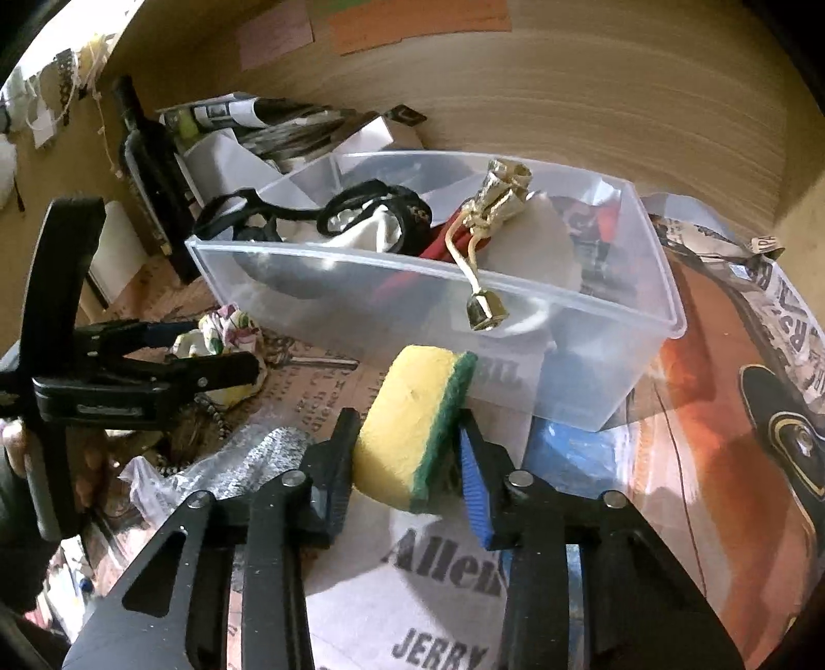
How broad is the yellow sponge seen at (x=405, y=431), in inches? Approximately 1.1 in.
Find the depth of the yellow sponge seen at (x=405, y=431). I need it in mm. Approximately 102 mm.
